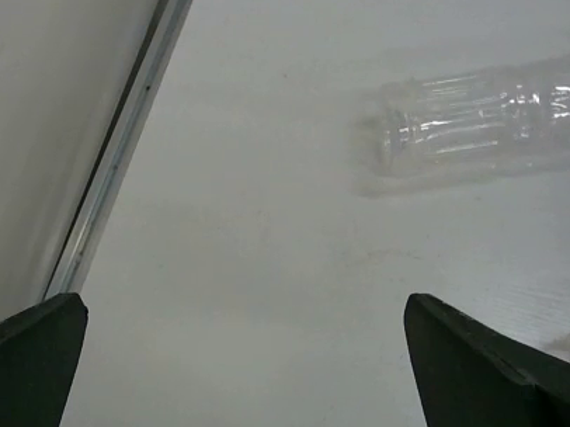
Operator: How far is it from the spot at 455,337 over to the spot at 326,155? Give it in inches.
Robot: 12.2 inches
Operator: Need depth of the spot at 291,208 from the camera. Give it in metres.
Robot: 0.402 metres
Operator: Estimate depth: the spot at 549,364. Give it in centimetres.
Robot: 9.4 centimetres
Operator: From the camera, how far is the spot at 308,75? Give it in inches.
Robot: 17.5 inches
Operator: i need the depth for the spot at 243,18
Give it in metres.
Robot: 0.477 metres
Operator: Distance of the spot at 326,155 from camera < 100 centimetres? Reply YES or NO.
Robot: YES
